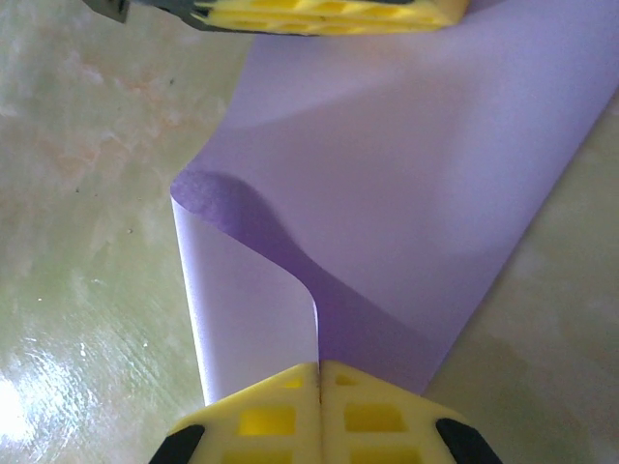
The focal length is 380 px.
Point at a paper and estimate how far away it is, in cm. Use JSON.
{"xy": [385, 166], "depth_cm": 10.1}
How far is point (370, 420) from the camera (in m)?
0.072
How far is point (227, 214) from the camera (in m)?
0.123
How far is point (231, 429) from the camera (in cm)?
6.3
